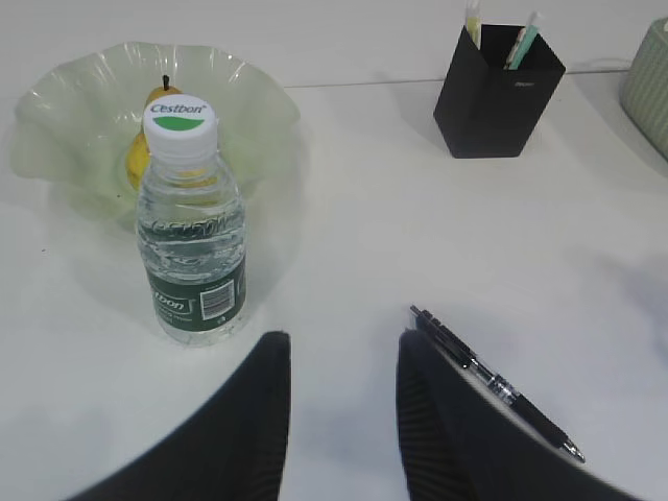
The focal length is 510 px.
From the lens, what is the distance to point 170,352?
0.345 m

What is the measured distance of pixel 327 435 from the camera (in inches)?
12.72

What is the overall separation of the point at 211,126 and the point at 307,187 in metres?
0.233

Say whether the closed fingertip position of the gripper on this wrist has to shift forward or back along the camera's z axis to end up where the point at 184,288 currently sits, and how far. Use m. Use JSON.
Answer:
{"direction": "forward", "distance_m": 0.168}

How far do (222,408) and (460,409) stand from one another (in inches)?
1.53

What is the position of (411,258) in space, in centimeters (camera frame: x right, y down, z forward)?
(6.3, 2.1, 42.4)

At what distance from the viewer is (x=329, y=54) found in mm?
605

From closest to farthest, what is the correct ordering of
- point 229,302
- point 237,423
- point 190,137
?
point 237,423 < point 190,137 < point 229,302

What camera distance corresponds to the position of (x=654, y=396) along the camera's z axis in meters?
0.371

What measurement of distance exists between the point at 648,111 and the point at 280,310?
0.464 m

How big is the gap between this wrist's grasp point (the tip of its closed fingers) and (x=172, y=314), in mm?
219

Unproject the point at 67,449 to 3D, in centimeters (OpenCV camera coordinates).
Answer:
(-15.5, 12.5, 30.0)

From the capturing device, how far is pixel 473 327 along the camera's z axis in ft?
1.274

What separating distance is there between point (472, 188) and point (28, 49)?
47.5cm

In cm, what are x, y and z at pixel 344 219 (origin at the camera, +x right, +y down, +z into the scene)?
(0.9, -1.2, 44.2)

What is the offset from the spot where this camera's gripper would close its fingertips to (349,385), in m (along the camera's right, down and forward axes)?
(0.007, 0.071, 0.226)

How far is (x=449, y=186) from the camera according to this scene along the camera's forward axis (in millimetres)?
485

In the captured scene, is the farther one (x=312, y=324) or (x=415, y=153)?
(x=415, y=153)

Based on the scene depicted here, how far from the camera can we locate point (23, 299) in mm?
357

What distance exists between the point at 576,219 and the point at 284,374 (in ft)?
1.447

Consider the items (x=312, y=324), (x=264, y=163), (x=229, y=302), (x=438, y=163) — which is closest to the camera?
(x=229, y=302)

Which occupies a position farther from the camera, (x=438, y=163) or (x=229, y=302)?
(x=438, y=163)

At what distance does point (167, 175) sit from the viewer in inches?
9.53

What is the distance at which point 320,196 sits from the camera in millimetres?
456

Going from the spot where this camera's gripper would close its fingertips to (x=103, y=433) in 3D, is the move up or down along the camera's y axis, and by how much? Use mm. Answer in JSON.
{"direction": "down", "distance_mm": 87}

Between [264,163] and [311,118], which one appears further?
[311,118]

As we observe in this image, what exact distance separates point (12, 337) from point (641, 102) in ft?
2.079
